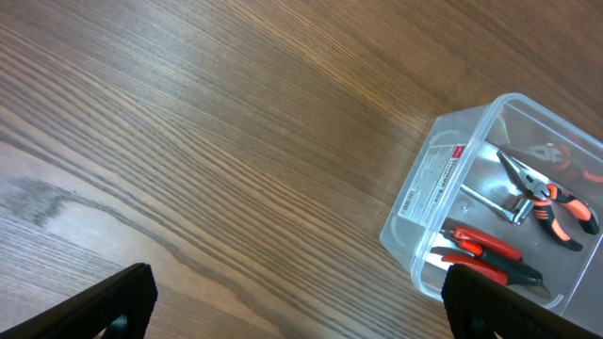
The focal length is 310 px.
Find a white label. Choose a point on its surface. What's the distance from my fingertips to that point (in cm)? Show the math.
Where the fingertips would meet: at (298, 278), depth ≈ 9.5 cm
White label: at (443, 155), depth ≈ 28.5 cm
Forward = object depth - fingertip depth = 28.5 - 9.5 = 19.0 cm
Right of the fingertips ≈ 13.3 cm
Down from the fingertips ≈ -4.7 cm
Distance = sqrt(forward^2 + right^2 + down^2) = sqrt(19.0^2 + 13.3^2 + (-4.7)^2) = 23.7 cm
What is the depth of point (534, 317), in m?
0.06
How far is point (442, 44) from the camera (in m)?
0.34
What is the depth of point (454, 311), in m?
0.09
